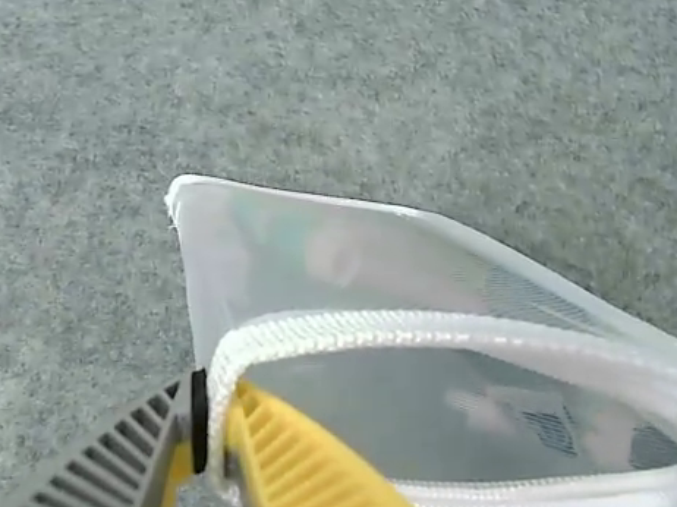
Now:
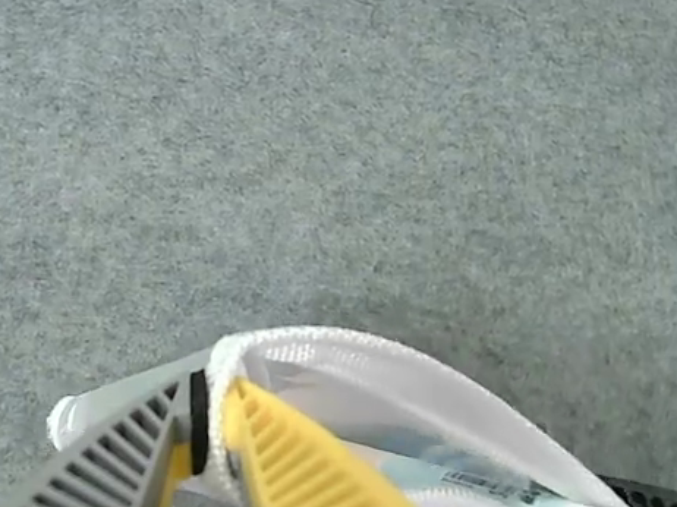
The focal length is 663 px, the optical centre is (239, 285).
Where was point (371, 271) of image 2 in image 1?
[512, 212]
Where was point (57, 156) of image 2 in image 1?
[176, 29]
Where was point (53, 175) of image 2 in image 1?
[169, 51]
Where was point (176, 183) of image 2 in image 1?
[304, 78]
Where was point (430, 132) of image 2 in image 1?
[610, 51]
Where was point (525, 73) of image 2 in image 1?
out of view
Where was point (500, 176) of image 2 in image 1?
out of view
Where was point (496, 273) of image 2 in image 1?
[656, 231]
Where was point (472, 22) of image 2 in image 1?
out of view
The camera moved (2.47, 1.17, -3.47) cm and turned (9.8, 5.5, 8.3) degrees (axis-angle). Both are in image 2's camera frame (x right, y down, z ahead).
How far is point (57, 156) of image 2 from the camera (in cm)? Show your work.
Same point in image 1: (176, 29)
Lens distortion: small
Without the rotation = (176, 29) rotated by (-9.8, -5.5, -8.3) degrees = (88, 165)
Shift in x = 88 - 57 = 31 px
Pixels from centre = 88 - 239 = -151 px
Depth = (focal length × move right - pixels from centre × move ahead) / shift = (663 × 2.47 - (-151) × (-3.47)) / 31 = (1637.61 - 523.97) / 31 = 1113.64 / 31 = 35.9 cm
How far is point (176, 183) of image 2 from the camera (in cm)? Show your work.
Same point in image 1: (304, 78)
Lens distortion: small
Without the rotation = (304, 78) rotated by (-9.8, -5.5, -8.3) degrees = (218, 195)
Shift in x = 218 - 176 = 42 px
Pixels from centre = 218 - 239 = -21 px
Depth = (focal length × move right - pixels from centre × move ahead) / shift = (663 × 2.47 - (-21) × (-3.47)) / 42 = (1637.61 - 72.87) / 42 = 1564.74 / 42 = 37.3 cm
